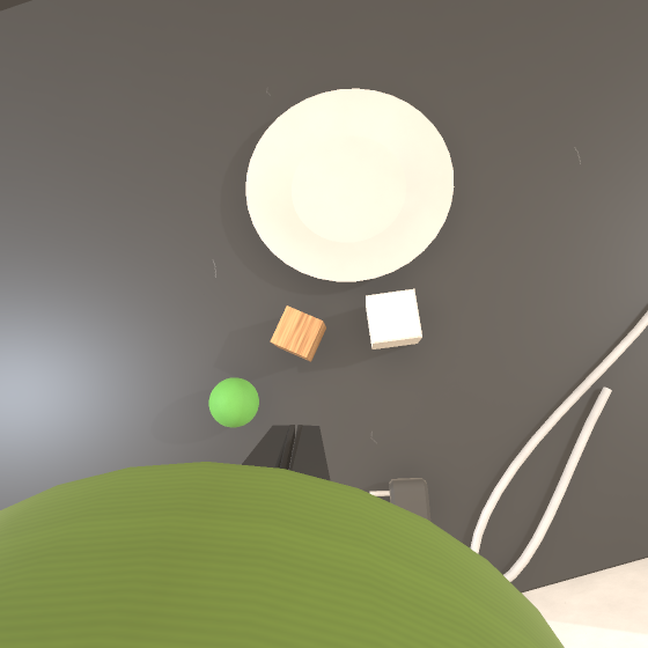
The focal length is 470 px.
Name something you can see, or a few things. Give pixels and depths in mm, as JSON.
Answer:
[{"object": "plate", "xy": [350, 185], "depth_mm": 452}, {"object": "charger", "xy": [409, 495], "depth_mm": 376}, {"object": "cube", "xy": [299, 333], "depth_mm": 398}, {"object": "ball", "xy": [234, 402], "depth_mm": 385}]

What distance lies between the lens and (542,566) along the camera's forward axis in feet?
1.247

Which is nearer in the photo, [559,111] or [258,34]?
[559,111]

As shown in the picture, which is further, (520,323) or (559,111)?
(559,111)

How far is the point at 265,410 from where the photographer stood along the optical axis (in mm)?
423

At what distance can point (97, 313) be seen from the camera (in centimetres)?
45.5

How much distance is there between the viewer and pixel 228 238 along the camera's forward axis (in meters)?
0.457

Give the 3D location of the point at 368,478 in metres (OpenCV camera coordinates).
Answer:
(0.039, 0.134, 0.405)

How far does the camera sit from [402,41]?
1.575 feet

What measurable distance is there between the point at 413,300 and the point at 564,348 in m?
0.144

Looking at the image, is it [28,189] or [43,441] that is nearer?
[43,441]

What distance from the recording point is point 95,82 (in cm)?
50.4

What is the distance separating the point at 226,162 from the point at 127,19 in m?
0.214

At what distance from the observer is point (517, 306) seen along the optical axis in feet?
1.378

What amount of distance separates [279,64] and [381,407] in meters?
0.367

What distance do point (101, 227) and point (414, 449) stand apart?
37.4 centimetres

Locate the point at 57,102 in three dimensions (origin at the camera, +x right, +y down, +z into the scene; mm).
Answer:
(-288, -239, 504)

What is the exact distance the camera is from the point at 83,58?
51.2 cm
